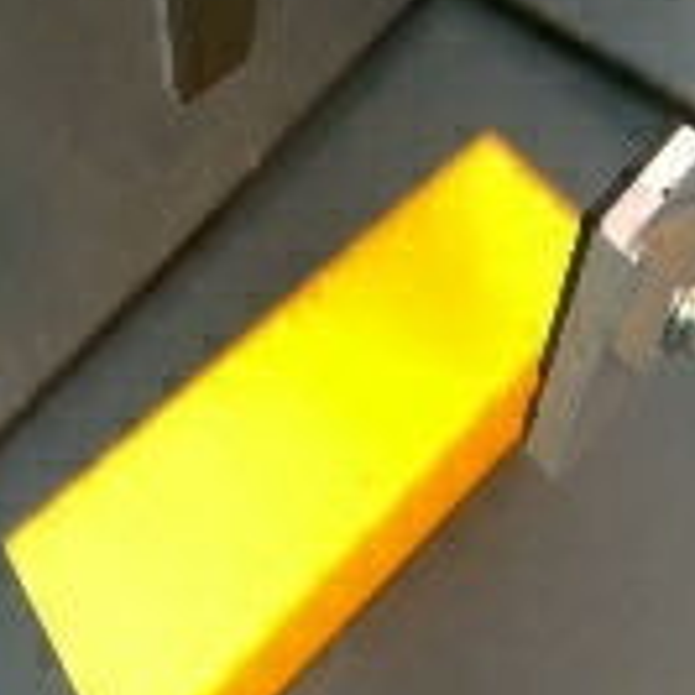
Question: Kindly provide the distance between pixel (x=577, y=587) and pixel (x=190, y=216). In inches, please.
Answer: 5.3 in.

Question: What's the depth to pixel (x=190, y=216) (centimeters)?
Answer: 24.4 cm.

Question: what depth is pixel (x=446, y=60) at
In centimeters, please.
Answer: 29.6 cm.

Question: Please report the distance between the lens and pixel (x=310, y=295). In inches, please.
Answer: 8.0 in.

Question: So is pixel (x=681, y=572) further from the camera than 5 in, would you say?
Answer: Yes.

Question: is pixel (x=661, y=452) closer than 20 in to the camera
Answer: Yes.

